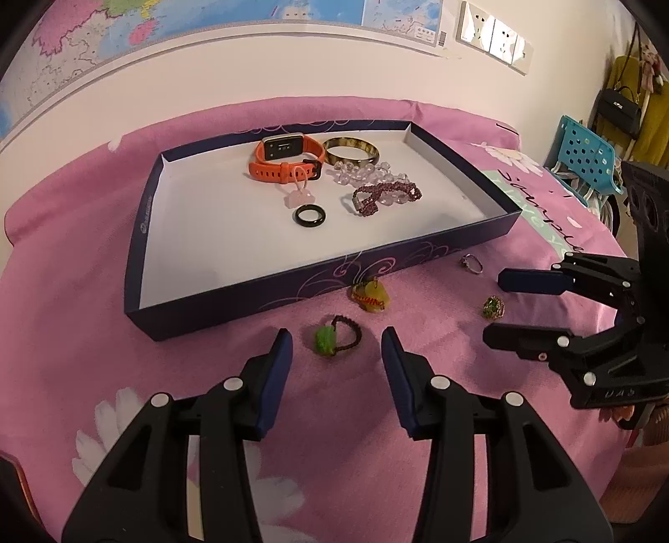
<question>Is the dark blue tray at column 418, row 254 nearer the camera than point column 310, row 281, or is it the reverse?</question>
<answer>point column 310, row 281</answer>
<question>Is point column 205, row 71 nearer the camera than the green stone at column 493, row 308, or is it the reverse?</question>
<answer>green stone at column 493, row 308</answer>
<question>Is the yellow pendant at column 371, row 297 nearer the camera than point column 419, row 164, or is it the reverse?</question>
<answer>yellow pendant at column 371, row 297</answer>
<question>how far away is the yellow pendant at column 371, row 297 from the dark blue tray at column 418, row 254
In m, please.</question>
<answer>0.044</answer>
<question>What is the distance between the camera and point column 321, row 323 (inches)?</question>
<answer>5.4</answer>
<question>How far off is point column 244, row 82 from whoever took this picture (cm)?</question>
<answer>24.1</answer>
